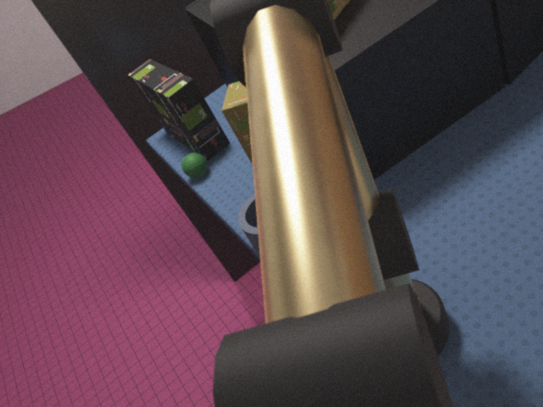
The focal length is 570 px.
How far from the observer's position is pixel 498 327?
0.63 meters

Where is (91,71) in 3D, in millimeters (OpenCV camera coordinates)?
(-441, -323, 1399)

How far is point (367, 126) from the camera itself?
82.5 cm

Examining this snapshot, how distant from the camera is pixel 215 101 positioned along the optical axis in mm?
1267

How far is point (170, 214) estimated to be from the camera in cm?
234.4

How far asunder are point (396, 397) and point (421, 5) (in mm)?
679

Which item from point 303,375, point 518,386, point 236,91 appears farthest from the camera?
point 236,91

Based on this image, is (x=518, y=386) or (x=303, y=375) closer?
(x=303, y=375)

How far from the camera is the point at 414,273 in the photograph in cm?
72.7

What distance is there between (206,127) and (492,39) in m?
0.52

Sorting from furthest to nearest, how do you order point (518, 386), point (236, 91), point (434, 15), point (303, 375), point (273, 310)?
1. point (236, 91)
2. point (434, 15)
3. point (518, 386)
4. point (273, 310)
5. point (303, 375)

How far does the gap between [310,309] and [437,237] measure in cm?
52.4

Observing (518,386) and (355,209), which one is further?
(518,386)

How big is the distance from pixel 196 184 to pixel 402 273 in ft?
1.95

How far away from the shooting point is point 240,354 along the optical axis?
257mm

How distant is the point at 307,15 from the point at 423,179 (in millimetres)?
438

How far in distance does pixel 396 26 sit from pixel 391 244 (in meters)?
0.37

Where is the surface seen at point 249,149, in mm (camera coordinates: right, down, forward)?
(-34, -82, 871)

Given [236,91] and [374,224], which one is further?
[236,91]

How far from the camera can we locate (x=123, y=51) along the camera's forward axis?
1.42 metres

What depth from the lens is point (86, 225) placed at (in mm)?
2548

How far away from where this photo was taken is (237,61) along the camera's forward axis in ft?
1.59

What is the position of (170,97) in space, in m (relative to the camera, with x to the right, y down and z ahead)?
(-0.180, -0.187, 1.015)
